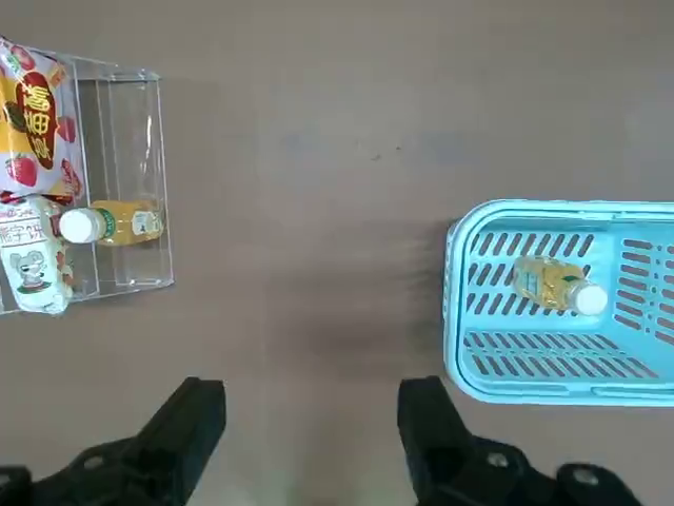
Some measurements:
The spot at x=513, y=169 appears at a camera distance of 61 cm.
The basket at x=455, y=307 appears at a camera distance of 45 cm.
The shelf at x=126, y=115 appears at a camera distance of 60 cm.
